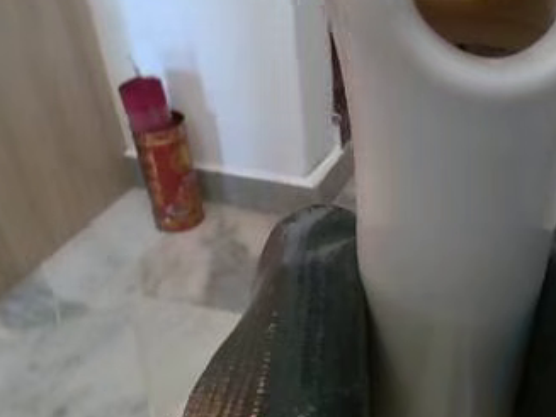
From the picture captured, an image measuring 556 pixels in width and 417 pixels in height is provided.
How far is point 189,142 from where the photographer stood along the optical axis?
143.2 cm

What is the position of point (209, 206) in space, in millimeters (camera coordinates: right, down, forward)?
(-135, -5, 1474)

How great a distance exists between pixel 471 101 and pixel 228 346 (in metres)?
0.038

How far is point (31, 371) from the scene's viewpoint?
1.140 m

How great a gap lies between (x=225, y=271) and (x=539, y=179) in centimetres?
123.7

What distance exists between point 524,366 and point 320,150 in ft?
4.270

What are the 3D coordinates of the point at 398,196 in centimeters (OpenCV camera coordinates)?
(1.2, -0.1, 6.6)

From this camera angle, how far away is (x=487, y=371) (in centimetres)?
7.5

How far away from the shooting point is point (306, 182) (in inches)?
53.02

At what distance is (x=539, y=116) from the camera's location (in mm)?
59

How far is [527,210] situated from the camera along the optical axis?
0.063 metres

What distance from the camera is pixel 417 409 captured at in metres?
0.077

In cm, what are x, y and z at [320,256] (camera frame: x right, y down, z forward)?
(0.5, 0.5, 7.9)

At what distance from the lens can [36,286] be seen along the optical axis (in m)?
1.320

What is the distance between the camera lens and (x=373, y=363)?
0.250 feet

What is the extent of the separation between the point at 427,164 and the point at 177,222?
134.9cm

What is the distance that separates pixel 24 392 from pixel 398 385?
3.713 feet
